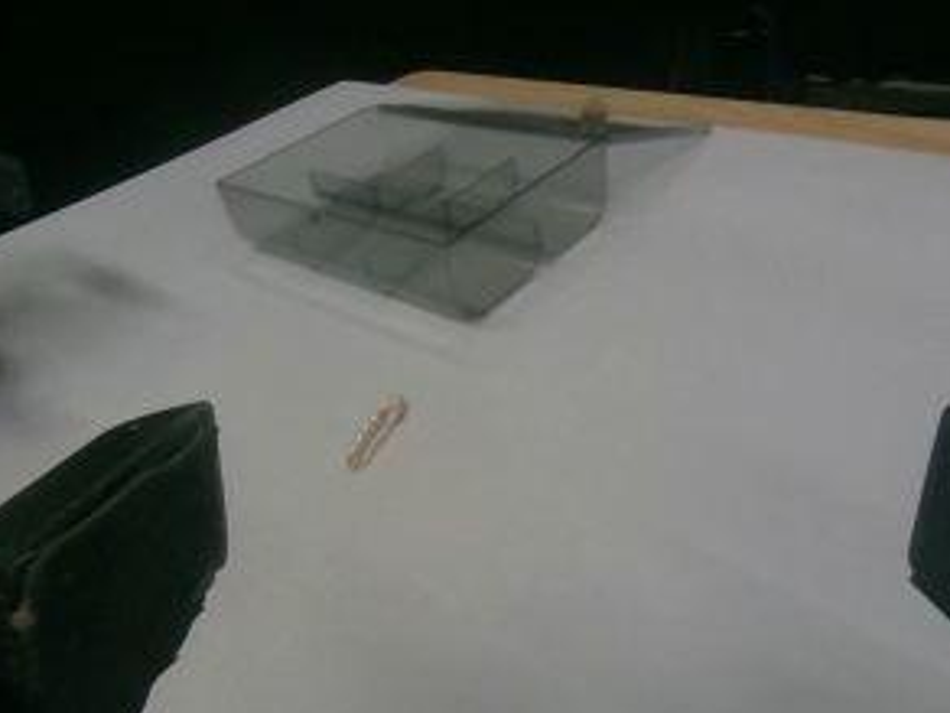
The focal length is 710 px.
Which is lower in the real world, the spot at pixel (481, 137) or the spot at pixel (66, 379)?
The spot at pixel (66, 379)
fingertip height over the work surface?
11.0 centimetres
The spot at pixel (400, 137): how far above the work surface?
2.4 centimetres
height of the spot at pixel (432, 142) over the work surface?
2.4 centimetres
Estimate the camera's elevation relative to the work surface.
18.8 centimetres
